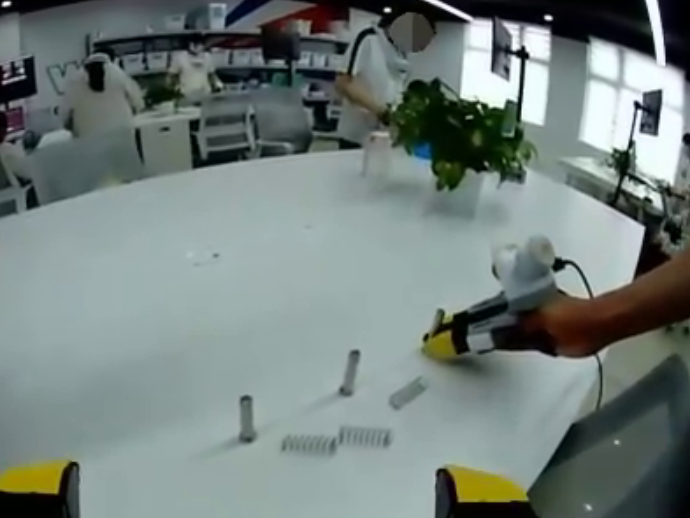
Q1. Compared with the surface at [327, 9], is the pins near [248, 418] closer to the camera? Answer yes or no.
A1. yes

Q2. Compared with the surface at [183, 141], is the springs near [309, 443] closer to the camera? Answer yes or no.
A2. yes

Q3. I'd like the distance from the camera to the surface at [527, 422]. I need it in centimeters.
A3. roughly 37.0 cm

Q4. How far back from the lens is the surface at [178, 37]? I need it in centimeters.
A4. roughly 451.6 cm

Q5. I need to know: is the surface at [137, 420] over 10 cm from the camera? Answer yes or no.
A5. yes

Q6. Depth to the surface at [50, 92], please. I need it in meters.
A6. roughly 3.680 m

